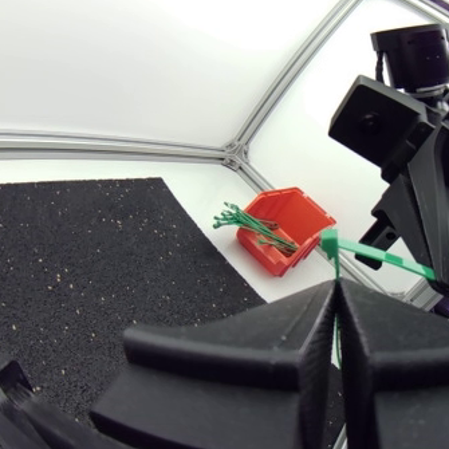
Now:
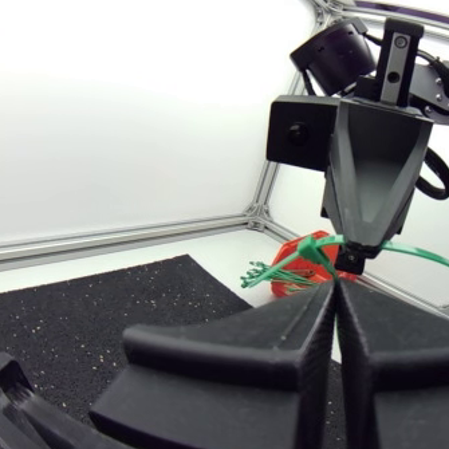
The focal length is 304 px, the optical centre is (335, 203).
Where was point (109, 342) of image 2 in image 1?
[68, 260]
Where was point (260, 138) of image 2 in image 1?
[262, 79]
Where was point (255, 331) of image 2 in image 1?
on the gripper
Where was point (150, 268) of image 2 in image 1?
[121, 185]
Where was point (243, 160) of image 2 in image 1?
[237, 99]
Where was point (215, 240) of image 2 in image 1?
[189, 169]
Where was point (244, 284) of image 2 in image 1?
[216, 225]
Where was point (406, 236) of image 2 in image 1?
hidden
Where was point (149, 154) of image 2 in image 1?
[150, 66]
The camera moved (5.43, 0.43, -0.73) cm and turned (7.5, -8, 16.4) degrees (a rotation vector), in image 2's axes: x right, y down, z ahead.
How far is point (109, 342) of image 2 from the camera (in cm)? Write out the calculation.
Match in image 1: (68, 260)
Lens distortion: too large to triangulate
Estimated depth ≈ 31.3 cm
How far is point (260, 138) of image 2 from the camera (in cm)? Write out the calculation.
Match in image 1: (262, 79)
Lens distortion: too large to triangulate
Estimated depth ≈ 90.7 cm
